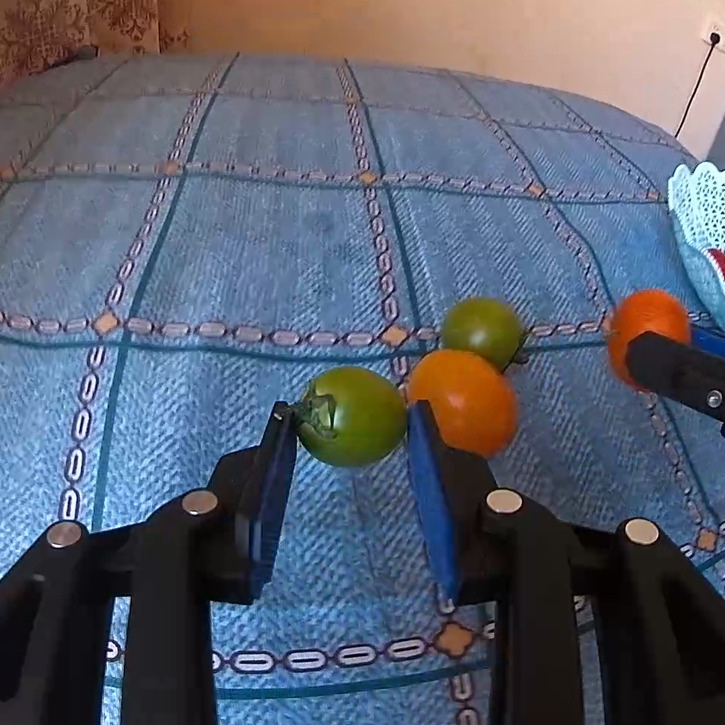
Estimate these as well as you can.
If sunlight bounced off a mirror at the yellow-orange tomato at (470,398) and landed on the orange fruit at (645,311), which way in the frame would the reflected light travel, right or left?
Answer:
right
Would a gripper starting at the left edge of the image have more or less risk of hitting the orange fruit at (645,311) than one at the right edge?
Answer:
less
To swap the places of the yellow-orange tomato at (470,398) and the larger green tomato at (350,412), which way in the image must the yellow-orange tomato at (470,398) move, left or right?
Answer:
left
